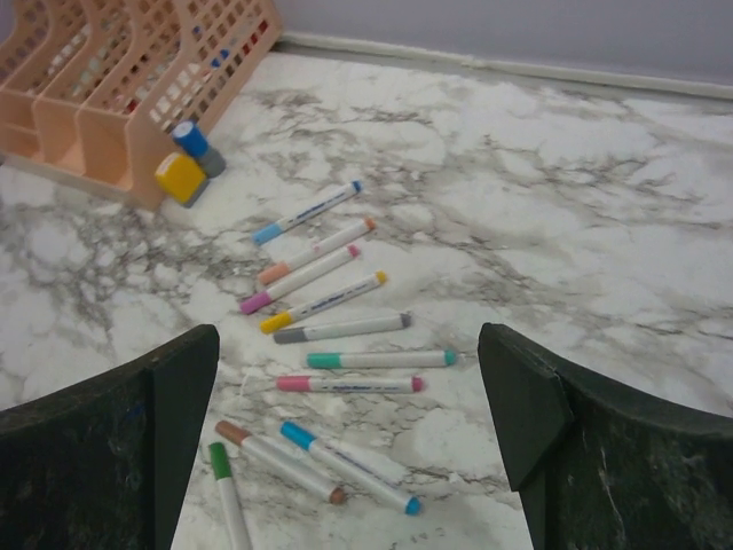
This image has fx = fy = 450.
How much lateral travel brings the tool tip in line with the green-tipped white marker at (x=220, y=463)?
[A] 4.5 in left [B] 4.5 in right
[A] 4.5 in left
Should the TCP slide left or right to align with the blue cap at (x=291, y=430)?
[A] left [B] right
[A] left
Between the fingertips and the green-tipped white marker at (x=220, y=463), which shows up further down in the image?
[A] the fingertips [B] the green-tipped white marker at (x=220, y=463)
[B] the green-tipped white marker at (x=220, y=463)
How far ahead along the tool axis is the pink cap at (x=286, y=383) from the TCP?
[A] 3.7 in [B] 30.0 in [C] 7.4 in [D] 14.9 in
[A] 3.7 in
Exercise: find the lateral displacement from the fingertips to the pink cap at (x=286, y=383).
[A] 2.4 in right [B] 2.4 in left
[B] 2.4 in left
